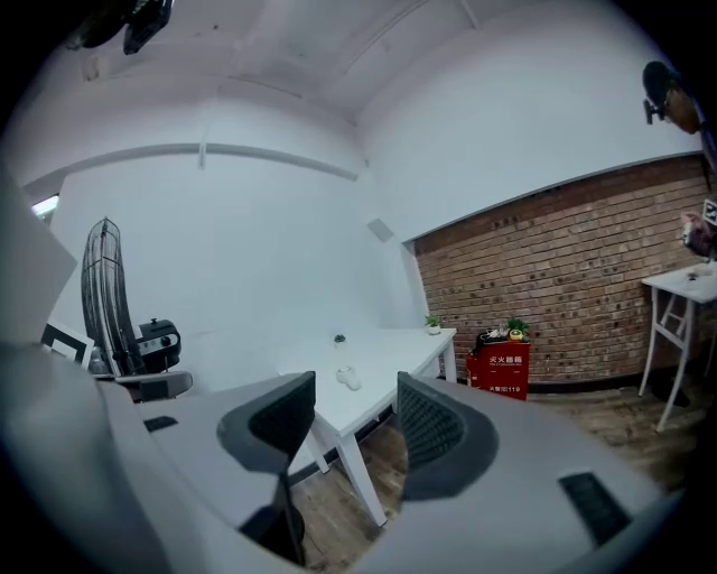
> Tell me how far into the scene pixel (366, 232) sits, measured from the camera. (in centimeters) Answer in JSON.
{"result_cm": 136.2}
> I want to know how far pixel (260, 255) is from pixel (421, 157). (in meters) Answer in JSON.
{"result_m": 1.346}
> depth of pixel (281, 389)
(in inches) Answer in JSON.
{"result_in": 3.1}
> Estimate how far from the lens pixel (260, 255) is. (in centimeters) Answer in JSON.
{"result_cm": 81.1}
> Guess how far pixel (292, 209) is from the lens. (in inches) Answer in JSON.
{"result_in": 38.1}
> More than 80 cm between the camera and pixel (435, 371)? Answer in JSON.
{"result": true}
